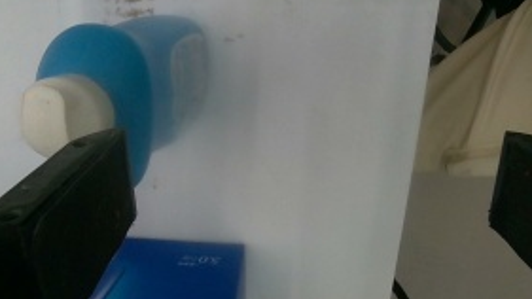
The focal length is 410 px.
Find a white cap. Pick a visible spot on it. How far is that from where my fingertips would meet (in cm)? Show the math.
Where the fingertips would meet: at (303, 147), depth ≈ 11.4 cm
White cap: at (67, 108), depth ≈ 14.7 cm
Forward = object depth − fingertip depth = 14.7 − 11.4 = 3.3 cm
Right of the fingertips ≈ -8.2 cm
Down from the fingertips ≈ -1.2 cm
Distance = √(forward² + right² + down²) = √(3.3² + (-8.2)² + (-1.2)²) = 8.9 cm
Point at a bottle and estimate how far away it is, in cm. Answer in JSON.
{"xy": [122, 72], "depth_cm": 17.2}
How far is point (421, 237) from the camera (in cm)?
111.3
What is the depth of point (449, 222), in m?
1.108
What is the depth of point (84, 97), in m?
0.153
